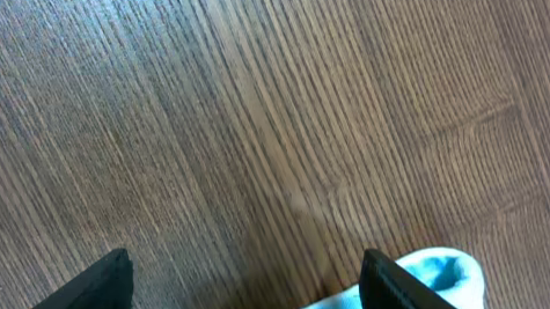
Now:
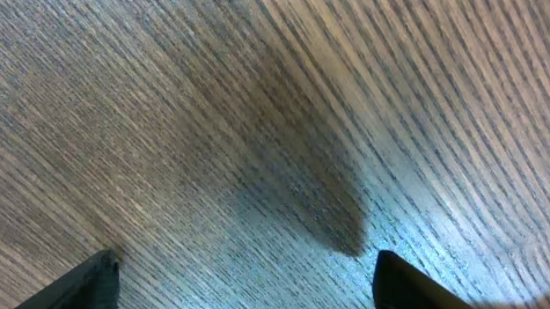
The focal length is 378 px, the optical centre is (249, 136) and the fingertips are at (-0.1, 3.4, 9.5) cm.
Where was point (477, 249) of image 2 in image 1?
[300, 180]
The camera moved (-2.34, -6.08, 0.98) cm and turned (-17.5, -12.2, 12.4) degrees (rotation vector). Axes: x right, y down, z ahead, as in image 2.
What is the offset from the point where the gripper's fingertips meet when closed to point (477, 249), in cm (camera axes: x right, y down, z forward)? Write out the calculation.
Same point in image 1: (300, 180)
Lens distortion: small
With the camera's turn undone = (300, 180) rotated by (17.5, 12.2, -12.4) degrees = (383, 41)
Disparity in y = 41 - 249 = -208 px
Pixels from centre = 41 - 136 = -95 px
Depth = (focal length × move down - pixels from centre × move ahead) / disparity = (378 × (-6.08) - (-95) × 0.98) / (-208) = (-2298.24 - (-93.1)) / (-208) = -2205.14 / (-208) = 10.6 cm
Right of the camera = (x - centre x) × depth / focal length = (477 - 249) × 10.6 / 378 = 6.4 cm
Down from the camera = (y - centre y) × depth / focal length = (249 - 136) × 10.6 / 378 = 3.2 cm
Offset = (right, down, depth) - fingertips = (6.4, 3.2, 10.6) - (-0.1, 3.4, 9.5) = (6.5, -0.2, 1.1) cm
Is that point where the fingertips would close? no
